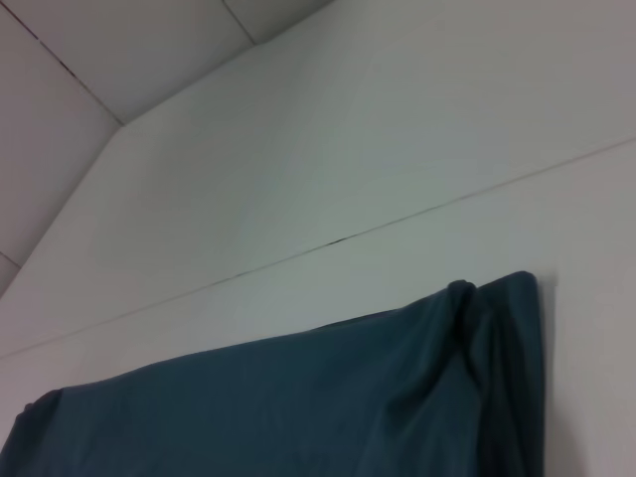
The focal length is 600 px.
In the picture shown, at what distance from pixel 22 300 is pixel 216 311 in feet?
1.65

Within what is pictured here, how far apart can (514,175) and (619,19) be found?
0.544ft

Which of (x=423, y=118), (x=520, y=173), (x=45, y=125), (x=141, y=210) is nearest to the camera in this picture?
(x=520, y=173)

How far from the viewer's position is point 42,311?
0.82 m

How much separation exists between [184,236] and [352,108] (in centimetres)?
23.9

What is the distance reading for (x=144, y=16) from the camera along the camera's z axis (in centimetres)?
105.1

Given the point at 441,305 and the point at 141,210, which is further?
the point at 141,210

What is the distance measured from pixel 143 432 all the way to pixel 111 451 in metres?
0.04

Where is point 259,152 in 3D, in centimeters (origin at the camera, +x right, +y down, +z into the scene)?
(-7.7, -10.7, 72.7)

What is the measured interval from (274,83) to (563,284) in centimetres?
61.9

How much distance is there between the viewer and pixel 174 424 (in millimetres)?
462

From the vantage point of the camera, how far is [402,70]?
0.64m

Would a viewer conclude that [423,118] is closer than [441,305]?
No

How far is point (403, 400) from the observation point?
33.5 centimetres

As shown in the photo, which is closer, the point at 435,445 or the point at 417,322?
the point at 435,445

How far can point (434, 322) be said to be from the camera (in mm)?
352

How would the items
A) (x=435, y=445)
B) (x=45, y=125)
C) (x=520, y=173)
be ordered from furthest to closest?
(x=45, y=125) > (x=520, y=173) > (x=435, y=445)

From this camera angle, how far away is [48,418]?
58.4 cm

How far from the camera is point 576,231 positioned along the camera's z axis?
353 mm

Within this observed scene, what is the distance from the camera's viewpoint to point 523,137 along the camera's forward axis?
44.1 centimetres

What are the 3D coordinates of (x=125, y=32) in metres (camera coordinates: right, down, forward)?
(-0.353, -0.373, 1.085)

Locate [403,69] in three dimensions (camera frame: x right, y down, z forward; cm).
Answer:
(8.5, -18.2, 64.0)

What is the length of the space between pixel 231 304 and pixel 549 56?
13.28 inches
